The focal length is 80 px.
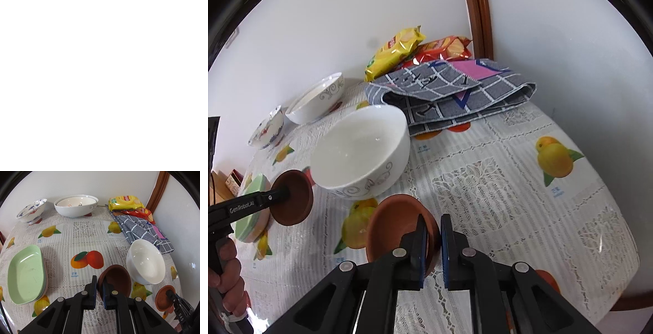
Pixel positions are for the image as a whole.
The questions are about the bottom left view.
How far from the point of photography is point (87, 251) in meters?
0.207

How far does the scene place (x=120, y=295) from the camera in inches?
2.86

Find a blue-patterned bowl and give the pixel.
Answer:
[32, 211]

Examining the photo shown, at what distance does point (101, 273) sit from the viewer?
18.3cm

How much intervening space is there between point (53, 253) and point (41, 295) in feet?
0.393

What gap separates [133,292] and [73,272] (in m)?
0.158

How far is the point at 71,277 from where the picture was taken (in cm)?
16.6

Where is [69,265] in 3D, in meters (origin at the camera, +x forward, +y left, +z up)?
(0.179, 0.071, -0.018)

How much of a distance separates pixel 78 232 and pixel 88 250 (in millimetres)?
79

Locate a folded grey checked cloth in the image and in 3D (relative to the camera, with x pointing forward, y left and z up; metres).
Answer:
(141, 231), at (0.203, -0.133, 0.084)

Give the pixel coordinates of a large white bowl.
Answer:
(76, 205)

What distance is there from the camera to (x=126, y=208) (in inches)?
11.96

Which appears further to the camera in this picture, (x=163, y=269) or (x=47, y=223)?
(x=47, y=223)

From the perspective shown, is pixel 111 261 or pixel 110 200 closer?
pixel 111 261

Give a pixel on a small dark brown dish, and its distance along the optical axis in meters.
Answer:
(117, 280), 0.136 meters

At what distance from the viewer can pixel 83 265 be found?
0.186 metres

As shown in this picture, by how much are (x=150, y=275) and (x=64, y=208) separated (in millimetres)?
359

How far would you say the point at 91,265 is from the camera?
189 millimetres

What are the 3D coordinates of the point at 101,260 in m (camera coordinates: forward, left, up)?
(0.200, -0.007, -0.006)

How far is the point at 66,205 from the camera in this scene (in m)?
0.296

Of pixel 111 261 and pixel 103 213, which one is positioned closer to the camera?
pixel 111 261
